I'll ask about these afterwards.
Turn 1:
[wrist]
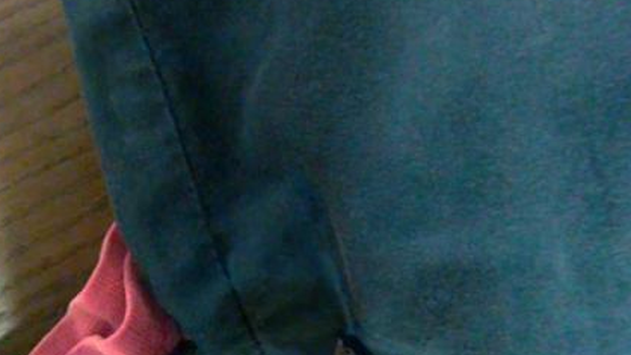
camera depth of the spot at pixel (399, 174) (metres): 0.09
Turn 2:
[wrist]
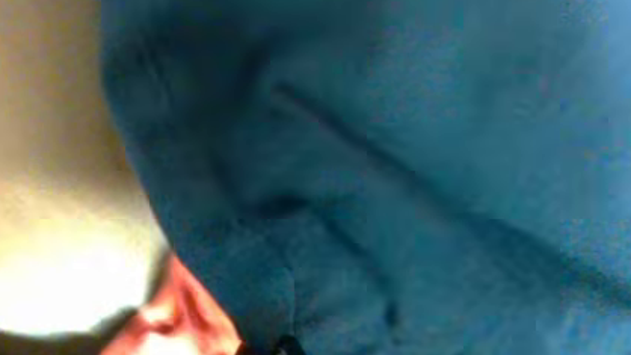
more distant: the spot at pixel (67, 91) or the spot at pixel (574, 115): spot at pixel (574, 115)
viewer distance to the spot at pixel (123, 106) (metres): 0.15
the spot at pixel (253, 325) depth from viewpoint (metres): 0.17
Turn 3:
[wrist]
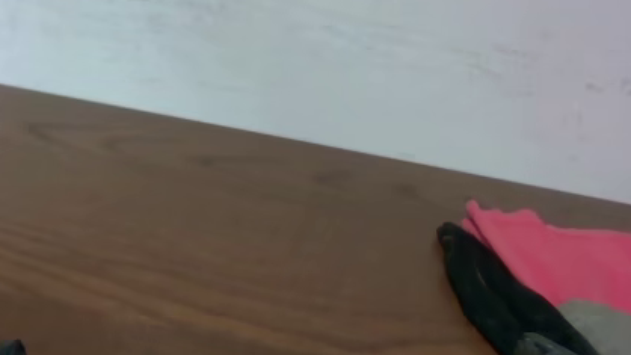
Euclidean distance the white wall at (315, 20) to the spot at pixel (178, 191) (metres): 0.25
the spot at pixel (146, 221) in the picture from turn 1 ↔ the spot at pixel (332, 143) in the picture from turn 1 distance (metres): 0.04
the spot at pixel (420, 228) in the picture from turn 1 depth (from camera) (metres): 0.09
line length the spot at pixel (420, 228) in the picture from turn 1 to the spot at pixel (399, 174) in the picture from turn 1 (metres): 0.01
